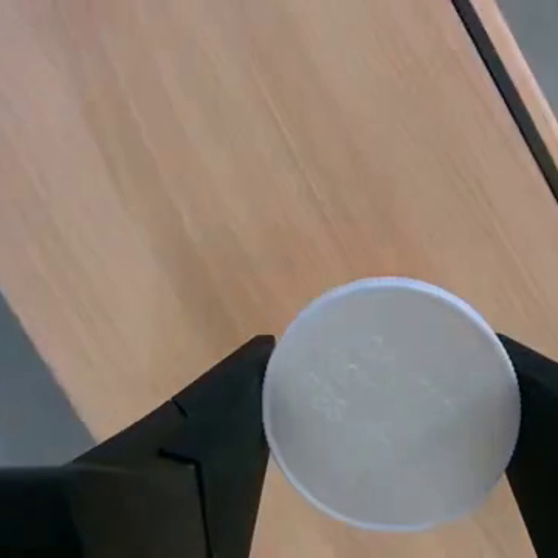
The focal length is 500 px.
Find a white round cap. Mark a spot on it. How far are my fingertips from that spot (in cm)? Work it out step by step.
Where the fingertips would meet: at (391, 364), depth ~ 10.9 cm
White round cap: at (392, 403), depth ~ 8.4 cm
Forward = object depth - fingertip depth = 8.4 - 10.9 = -2.5 cm
Right of the fingertips ~ -0.2 cm
Down from the fingertips ~ 0.2 cm
Straight-line distance = sqrt(forward**2 + right**2 + down**2) = sqrt((-2.5)**2 + (-0.2)**2 + 0.2**2) = 2.5 cm
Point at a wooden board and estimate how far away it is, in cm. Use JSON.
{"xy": [199, 157], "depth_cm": 18.2}
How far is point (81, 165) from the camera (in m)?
0.18
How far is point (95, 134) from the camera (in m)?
0.18
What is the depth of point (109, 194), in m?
0.18
